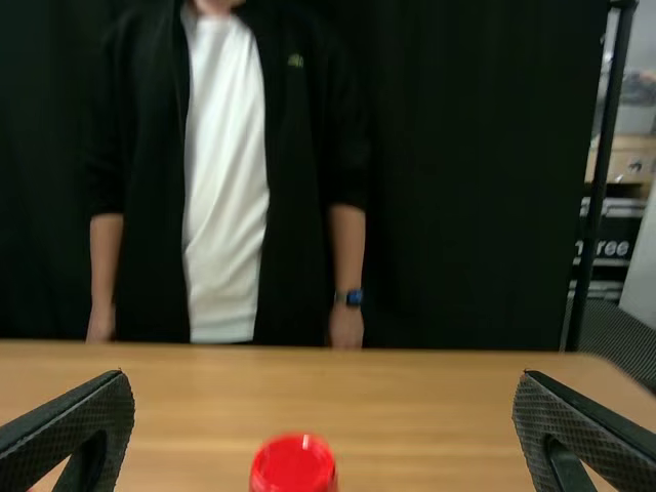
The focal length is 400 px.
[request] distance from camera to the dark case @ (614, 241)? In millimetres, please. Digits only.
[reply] 2067
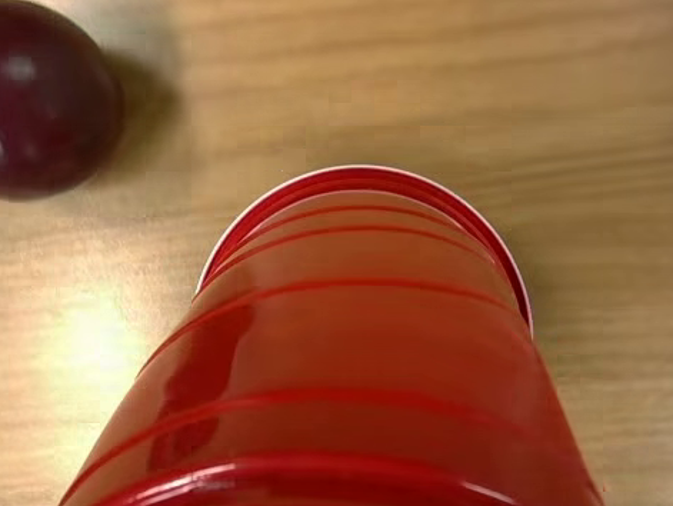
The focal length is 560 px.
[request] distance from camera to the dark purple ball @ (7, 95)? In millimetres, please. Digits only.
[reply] 135
